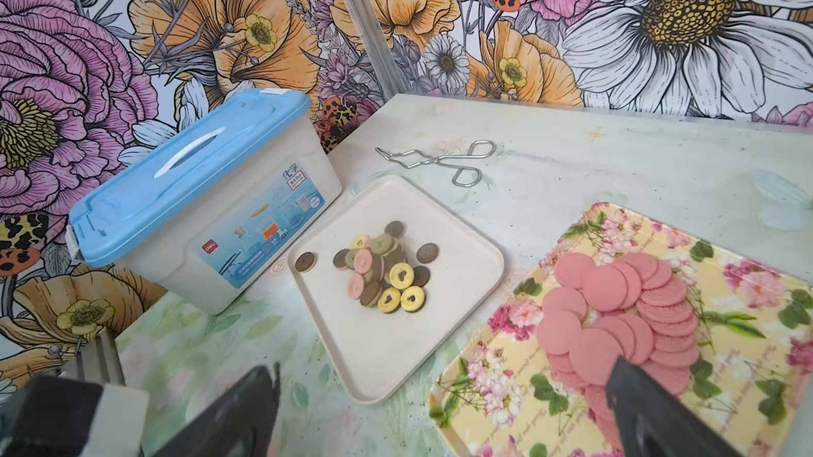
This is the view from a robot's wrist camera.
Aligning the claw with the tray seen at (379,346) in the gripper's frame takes 7.6 cm to the left and 24.4 cm down.
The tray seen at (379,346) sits 33.1 cm from the gripper's fingertips.
